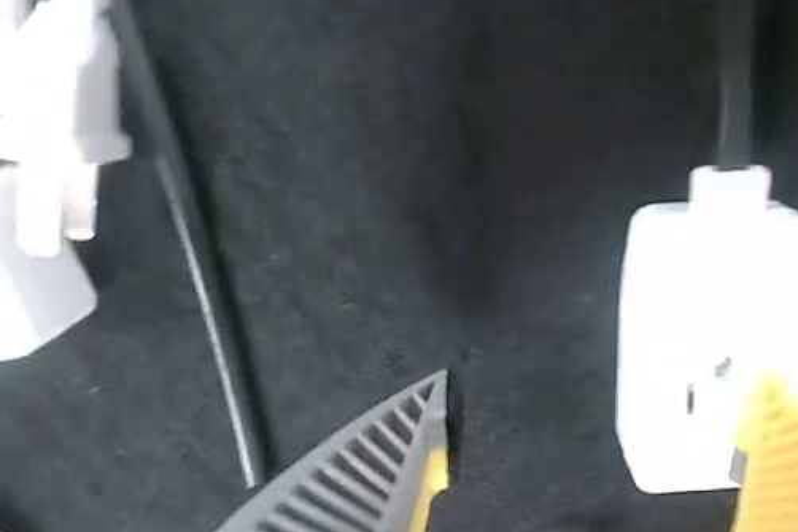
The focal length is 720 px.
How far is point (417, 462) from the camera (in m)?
0.11
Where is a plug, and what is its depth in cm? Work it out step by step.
Location: (722, 267)
Opposite edges: (716, 488), (724, 172)
Size in pixels = √((724 − 716)² + (488 − 172)²) = 316 px
Real size ≈ 5.6 cm
Distance from the camera = focal length × real size ÷ size in pixels = 720 × 5.6 ÷ 316 = 12.8 cm
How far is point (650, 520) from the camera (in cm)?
15.1
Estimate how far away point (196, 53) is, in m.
0.12
